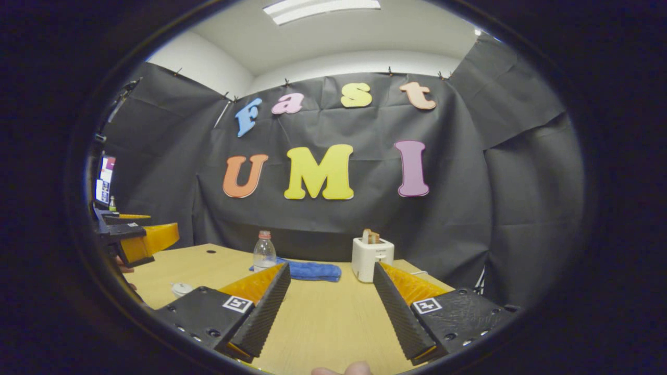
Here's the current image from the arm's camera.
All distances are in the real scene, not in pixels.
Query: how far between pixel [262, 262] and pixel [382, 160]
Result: ~672mm
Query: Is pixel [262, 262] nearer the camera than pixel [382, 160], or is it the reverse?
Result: Pixel [262, 262]
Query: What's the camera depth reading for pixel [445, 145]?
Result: ~670mm
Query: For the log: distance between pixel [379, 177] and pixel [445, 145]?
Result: ~408mm
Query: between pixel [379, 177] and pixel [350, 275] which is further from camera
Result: Pixel [379, 177]
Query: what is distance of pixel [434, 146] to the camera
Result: ~684mm
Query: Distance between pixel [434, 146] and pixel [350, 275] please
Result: ~771mm
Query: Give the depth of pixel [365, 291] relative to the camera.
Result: ~441mm
